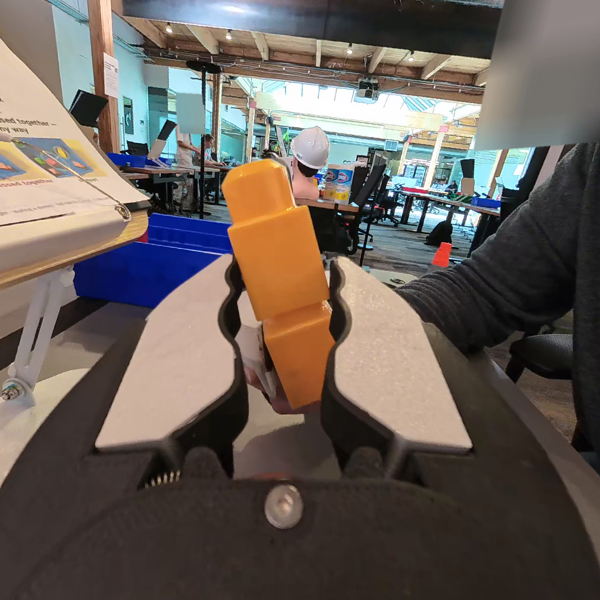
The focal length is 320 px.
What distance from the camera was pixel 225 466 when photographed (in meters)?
0.245

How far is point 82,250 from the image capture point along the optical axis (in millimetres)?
199

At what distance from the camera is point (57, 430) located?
0.062m

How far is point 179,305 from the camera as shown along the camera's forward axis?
3.79 inches

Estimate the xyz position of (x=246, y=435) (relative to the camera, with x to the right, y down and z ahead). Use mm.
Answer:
(-49, 118, 280)

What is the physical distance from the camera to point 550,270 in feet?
1.275

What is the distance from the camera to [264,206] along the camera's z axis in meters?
0.118

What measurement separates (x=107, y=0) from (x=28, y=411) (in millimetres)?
5079

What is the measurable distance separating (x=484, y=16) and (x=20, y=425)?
494.6 cm

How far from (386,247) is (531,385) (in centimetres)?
299.7

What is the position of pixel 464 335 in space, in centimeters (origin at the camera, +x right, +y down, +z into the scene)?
(21.7, 4.6, 43.7)

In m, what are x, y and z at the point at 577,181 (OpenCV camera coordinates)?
(0.298, -0.130, 0.352)

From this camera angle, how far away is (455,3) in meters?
3.313

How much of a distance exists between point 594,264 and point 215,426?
16.40 inches

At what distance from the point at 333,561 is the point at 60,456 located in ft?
0.169

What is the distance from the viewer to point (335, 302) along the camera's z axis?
0.103 metres

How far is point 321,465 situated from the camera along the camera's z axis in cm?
26.5

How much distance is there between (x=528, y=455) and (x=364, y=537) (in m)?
0.037
